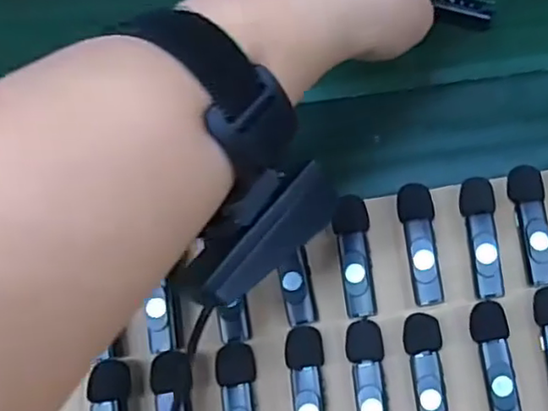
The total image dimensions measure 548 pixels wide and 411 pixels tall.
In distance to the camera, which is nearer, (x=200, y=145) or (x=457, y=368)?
(x=200, y=145)

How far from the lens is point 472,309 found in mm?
303

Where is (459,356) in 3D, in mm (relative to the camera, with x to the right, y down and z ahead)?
(95, 78, 303)

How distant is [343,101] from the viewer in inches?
15.21

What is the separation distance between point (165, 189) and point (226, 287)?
6.0 cm

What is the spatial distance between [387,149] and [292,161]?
55mm

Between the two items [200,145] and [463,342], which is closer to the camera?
[200,145]

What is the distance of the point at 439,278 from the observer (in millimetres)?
312

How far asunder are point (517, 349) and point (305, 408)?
0.113 m

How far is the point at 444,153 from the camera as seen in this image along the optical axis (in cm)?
34.5

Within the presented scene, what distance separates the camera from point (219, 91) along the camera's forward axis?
0.681 feet

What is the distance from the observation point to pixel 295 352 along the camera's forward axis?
31.6cm

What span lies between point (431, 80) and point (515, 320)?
0.163 m

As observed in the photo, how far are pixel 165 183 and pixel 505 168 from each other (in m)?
0.204

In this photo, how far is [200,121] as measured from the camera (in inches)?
7.92

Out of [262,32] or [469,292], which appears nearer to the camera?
[262,32]

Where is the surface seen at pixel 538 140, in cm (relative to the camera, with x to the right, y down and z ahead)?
(14.9, -3.8, 32.9)

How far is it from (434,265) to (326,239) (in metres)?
0.063

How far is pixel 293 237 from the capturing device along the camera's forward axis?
255 mm

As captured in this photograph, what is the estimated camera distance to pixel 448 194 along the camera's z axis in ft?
1.068

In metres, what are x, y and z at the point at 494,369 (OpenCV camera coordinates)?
(0.107, 0.081, 0.286)
